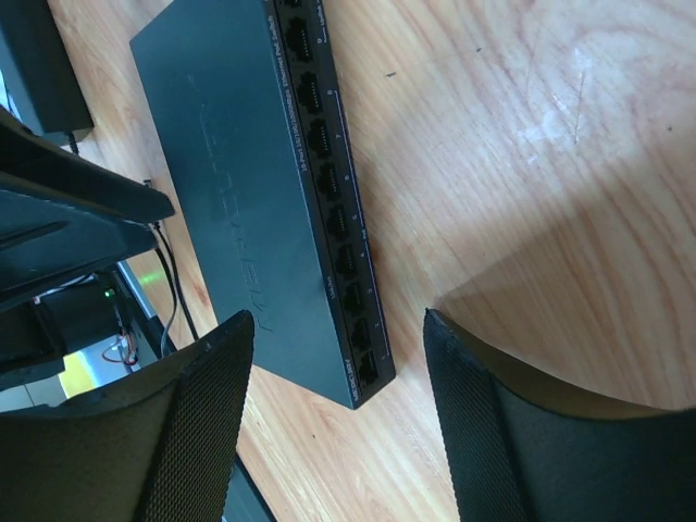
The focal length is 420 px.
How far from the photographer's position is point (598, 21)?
0.284 ft

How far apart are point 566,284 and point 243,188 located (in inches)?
4.48

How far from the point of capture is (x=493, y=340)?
0.134 metres

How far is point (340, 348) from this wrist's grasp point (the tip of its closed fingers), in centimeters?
1.2

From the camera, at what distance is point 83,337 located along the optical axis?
39.6 cm

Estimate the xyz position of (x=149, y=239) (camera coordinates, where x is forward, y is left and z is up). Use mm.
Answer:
(191, 88, 9)

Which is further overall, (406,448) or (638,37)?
(406,448)

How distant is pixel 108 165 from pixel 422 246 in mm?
307

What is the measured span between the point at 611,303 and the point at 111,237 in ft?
0.621

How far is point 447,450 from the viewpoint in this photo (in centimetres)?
11.9

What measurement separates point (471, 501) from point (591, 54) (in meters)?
0.103

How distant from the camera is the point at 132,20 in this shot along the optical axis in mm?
230

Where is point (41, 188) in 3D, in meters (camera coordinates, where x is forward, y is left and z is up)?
(0.177, 0.128, 0.030)

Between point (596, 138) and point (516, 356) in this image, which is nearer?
point (596, 138)

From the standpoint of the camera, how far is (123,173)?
12.73 inches

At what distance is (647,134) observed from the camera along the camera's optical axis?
0.287 feet

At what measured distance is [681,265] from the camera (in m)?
0.091

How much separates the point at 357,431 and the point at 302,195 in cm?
13.2

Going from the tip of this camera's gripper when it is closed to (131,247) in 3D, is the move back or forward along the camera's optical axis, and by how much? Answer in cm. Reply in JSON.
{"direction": "forward", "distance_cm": 4.0}

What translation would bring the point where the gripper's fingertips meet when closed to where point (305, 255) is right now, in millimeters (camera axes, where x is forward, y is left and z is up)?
(-3, 12, 22)

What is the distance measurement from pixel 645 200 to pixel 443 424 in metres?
0.079

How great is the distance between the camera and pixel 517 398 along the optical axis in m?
0.073

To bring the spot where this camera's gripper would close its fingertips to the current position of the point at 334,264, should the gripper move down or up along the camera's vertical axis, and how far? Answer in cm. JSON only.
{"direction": "up", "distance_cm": 1.8}

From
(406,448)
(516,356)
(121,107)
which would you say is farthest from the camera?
(121,107)

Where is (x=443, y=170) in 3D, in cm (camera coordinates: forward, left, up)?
(12.5, -3.0, 2.6)

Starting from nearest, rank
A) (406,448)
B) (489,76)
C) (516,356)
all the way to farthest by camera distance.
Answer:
(489,76)
(516,356)
(406,448)

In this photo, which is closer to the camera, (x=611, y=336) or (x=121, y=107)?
(x=611, y=336)
